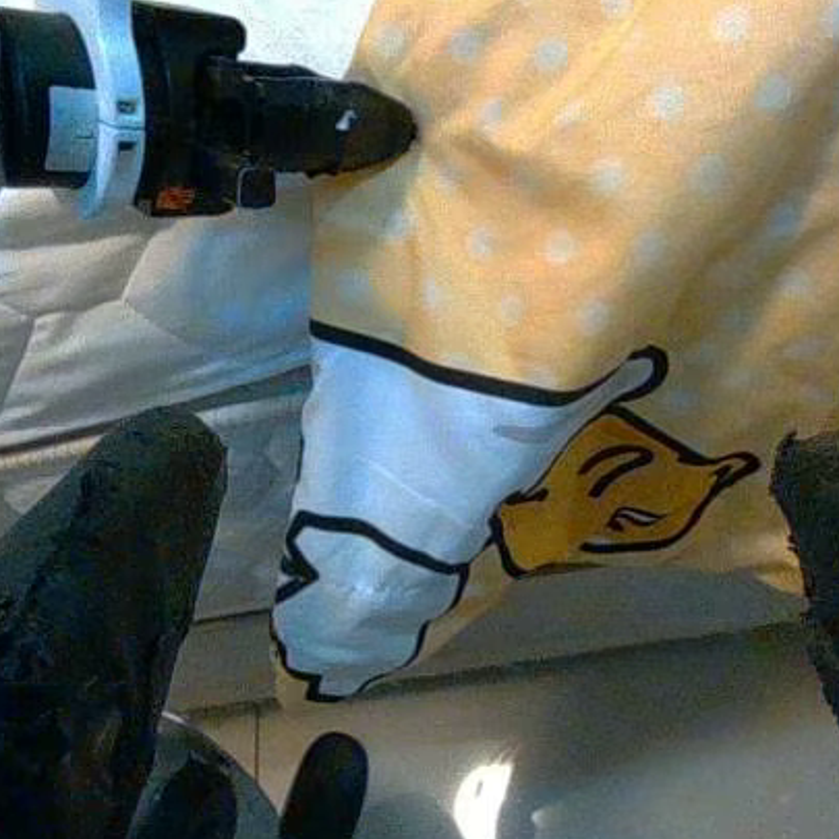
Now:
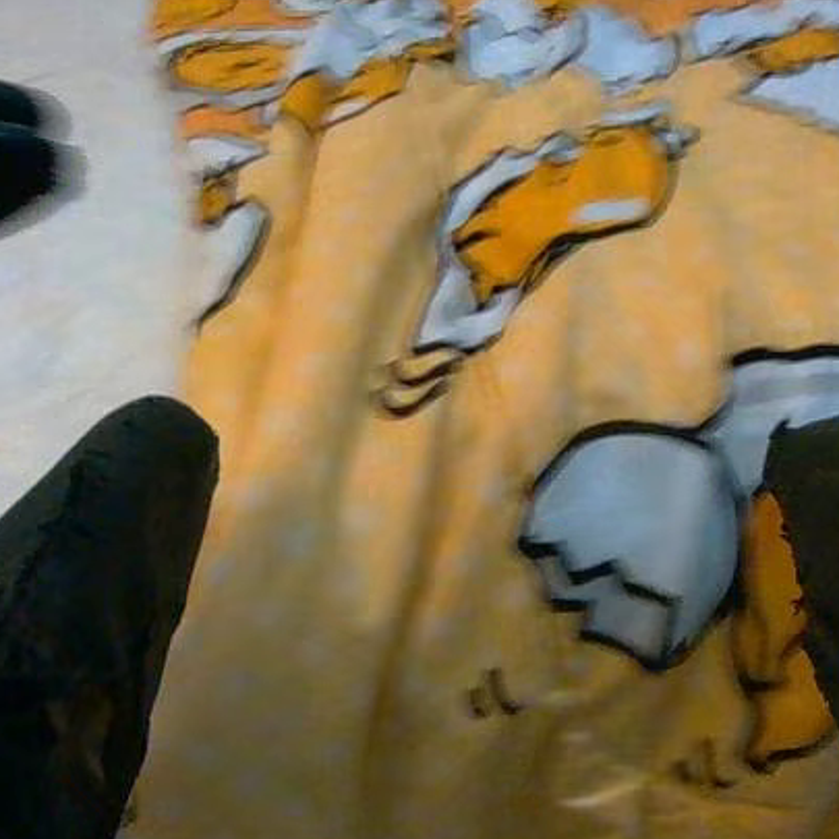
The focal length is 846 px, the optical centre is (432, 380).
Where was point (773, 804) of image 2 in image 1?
out of view
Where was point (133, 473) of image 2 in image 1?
on the gripper
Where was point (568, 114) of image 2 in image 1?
out of view
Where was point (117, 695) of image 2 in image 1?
on the gripper
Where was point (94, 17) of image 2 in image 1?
out of view
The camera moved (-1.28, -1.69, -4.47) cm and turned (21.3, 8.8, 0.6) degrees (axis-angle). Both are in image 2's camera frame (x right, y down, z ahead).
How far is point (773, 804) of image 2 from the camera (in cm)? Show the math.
Match in image 1: out of view, so can't triangulate
Estimated depth: about 38.0 cm
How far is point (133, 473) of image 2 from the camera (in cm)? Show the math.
Match in image 1: it moves with the camera, so can't triangulate
Estimated depth: about 8.1 cm
